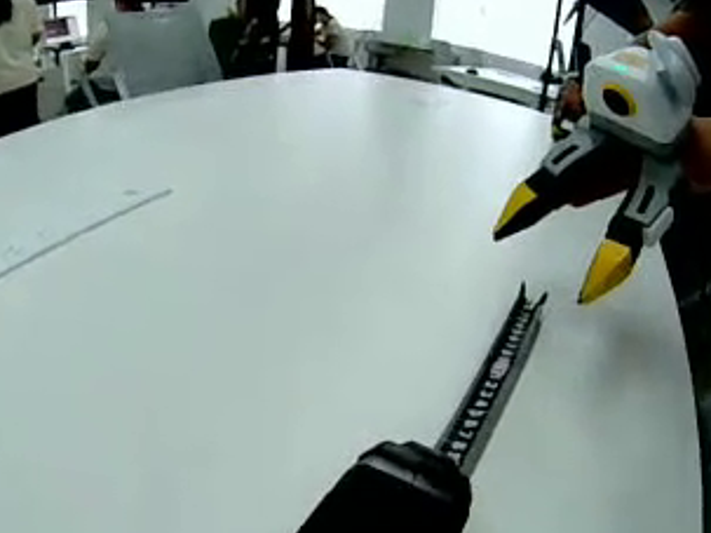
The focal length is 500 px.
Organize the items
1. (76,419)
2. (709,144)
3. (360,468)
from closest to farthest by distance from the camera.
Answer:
(360,468), (76,419), (709,144)

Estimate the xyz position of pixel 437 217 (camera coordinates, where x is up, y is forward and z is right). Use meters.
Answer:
(0.057, 0.559, 0.092)

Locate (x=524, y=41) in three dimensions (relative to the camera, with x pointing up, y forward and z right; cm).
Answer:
(248.6, 479.3, 181.5)

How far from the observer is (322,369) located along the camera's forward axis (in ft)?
1.012

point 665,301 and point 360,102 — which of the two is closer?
point 665,301

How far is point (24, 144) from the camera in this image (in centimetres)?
76.9

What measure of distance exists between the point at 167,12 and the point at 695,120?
1.957 m

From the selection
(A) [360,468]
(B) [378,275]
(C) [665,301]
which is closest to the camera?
(A) [360,468]

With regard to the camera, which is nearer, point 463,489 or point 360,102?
point 463,489

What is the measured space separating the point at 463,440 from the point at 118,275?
29.8cm

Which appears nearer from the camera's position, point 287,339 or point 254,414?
point 254,414

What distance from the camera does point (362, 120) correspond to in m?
0.967

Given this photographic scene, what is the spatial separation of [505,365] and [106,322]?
28.1cm

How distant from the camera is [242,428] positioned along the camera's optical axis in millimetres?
257

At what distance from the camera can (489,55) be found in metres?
4.948

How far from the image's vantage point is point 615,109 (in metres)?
0.318

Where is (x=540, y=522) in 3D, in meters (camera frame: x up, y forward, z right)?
(-0.127, 0.223, 0.100)

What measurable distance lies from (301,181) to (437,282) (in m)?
0.254

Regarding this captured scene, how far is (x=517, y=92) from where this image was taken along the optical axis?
115.42 inches

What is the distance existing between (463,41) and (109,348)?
5.628m

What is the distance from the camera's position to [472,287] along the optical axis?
1.394 feet

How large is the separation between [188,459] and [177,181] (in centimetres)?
42.5

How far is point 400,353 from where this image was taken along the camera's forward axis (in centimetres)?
33.3
